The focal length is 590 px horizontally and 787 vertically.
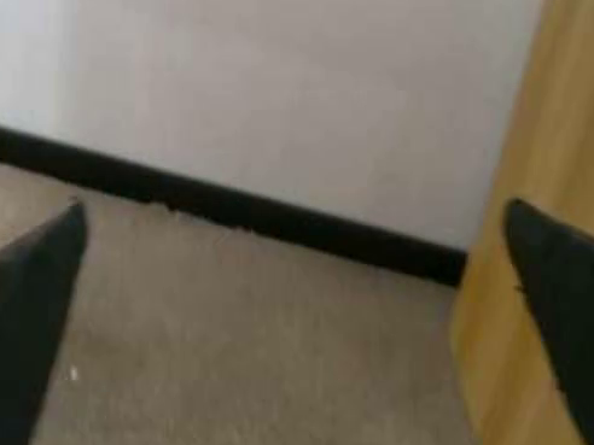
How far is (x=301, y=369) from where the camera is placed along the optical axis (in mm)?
699

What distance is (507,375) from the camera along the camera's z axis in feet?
2.056

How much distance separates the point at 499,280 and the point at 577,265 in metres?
0.603

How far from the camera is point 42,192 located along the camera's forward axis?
854 millimetres

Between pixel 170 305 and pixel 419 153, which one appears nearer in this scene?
pixel 170 305

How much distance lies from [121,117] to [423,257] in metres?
0.487

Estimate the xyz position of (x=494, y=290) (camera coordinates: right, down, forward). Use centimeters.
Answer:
(22.7, 5.8, 69.3)

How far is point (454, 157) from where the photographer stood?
2.880 ft

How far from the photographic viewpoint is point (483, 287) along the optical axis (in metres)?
0.732

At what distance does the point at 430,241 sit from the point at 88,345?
1.719 ft

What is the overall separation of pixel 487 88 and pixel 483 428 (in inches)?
14.55

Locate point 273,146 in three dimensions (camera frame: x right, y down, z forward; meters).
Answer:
(-0.036, -0.086, 0.877)

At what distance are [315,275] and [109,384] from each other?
34.5cm

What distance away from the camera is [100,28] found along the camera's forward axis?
82.9 centimetres

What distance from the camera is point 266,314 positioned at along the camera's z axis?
0.764 meters

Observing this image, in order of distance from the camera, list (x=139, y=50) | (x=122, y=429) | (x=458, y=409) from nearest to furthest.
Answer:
(x=122, y=429), (x=458, y=409), (x=139, y=50)

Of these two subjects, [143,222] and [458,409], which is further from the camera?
[143,222]

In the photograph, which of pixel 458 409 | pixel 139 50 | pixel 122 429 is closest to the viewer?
pixel 122 429

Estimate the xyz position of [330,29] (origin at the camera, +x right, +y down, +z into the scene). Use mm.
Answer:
(46, -203, 825)

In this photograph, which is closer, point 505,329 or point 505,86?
point 505,329

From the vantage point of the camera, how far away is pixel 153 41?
0.834 m

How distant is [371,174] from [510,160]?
227 mm

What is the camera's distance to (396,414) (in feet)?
2.223
